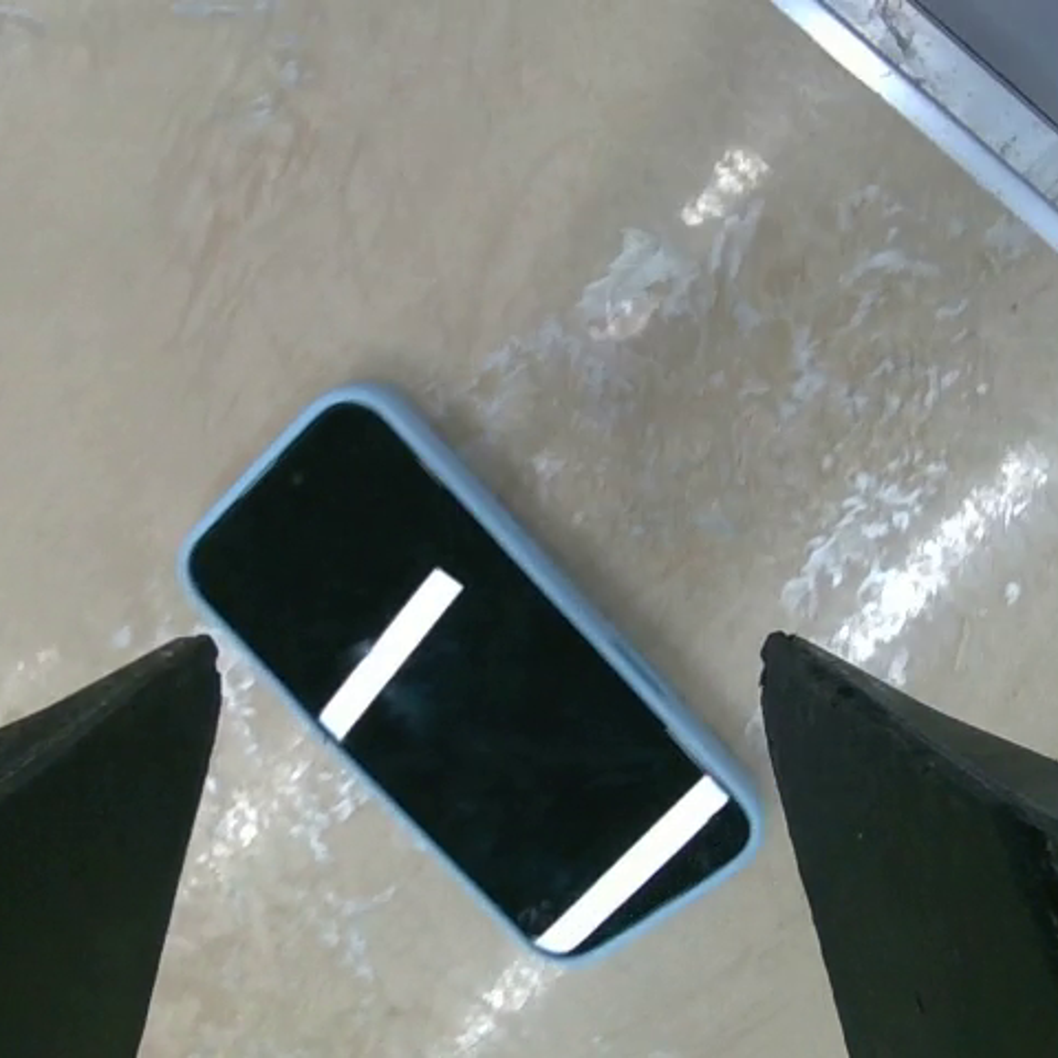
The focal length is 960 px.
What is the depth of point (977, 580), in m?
0.215
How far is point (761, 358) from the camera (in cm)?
21.2
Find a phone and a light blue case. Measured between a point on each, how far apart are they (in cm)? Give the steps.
Phone: at (366, 571), depth ≈ 23.0 cm
Light blue case: at (366, 395), depth ≈ 21.9 cm
Gap in the image plane ≈ 4.1 cm
Depth gap = 23.0 − 21.9 = 1.1 cm
Straight-line distance = √(gap in the image plane² + depth gap²) = √(4.1² + 1.1²) = 4.2 cm
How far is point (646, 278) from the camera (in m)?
0.212
